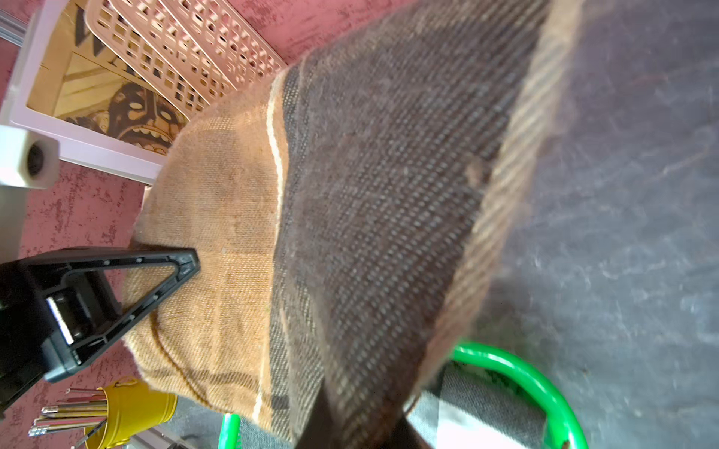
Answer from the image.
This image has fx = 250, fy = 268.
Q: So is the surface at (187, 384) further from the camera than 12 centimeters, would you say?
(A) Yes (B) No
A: (A)
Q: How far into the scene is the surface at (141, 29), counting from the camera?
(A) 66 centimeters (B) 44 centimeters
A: (B)
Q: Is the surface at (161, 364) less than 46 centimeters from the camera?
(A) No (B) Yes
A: (B)
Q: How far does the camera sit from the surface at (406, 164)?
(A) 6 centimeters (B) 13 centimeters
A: (A)
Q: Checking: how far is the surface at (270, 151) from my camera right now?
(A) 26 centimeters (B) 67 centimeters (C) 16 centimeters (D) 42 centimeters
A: (C)
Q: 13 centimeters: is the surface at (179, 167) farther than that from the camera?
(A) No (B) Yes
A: (B)
